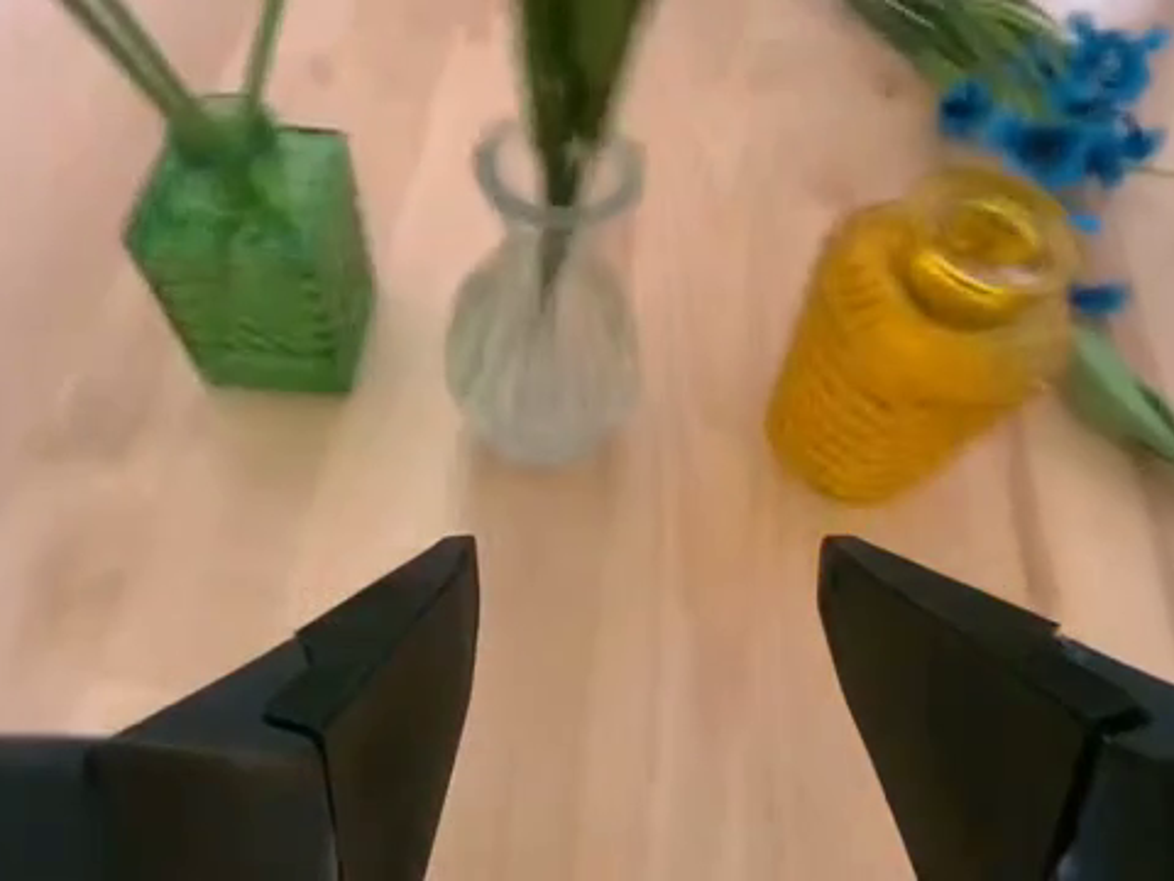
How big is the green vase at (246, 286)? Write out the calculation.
Real size: about 8.5 cm
Endpoints: (236, 384), (265, 117)
Size in pixels = sqrt((265 - 236)^2 + (384 - 117)^2) = 269 px
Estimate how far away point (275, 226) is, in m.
0.216
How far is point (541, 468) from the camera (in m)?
0.263
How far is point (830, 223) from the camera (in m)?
0.330
